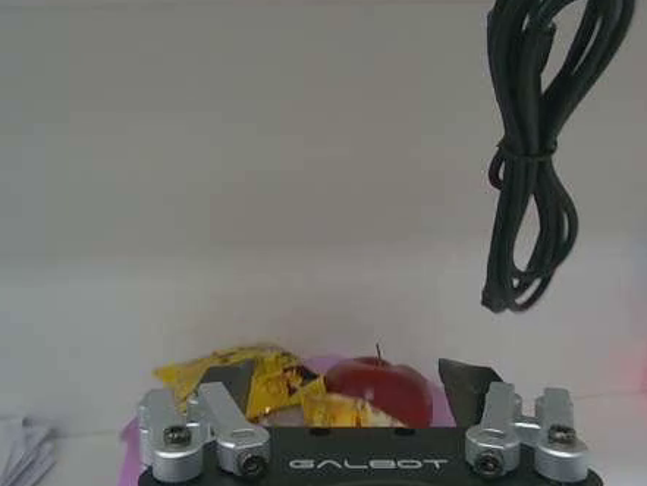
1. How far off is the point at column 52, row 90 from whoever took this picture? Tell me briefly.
It's roughly 16.6 inches from the lens.
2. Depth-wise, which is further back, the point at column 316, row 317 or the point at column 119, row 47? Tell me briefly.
Farther: the point at column 316, row 317
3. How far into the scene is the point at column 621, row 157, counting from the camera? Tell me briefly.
About 18.6 inches.
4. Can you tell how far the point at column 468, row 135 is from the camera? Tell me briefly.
Roughly 18.0 inches.
